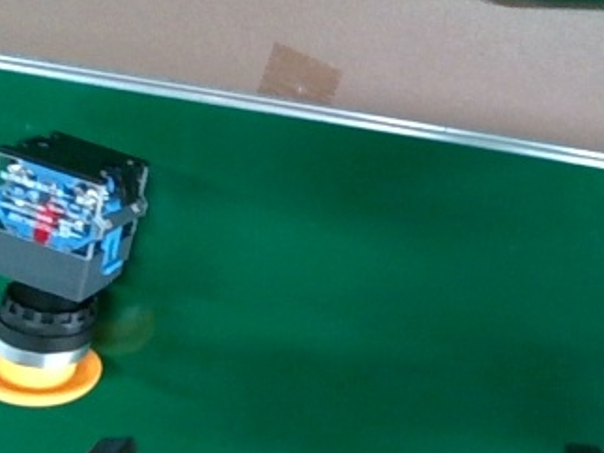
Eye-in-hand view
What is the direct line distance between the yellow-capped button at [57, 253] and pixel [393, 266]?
98 mm
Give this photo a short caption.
Push-button switch on a green surface
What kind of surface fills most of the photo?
A smooth, dark green surface
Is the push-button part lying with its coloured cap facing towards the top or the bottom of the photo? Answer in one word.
Bottom
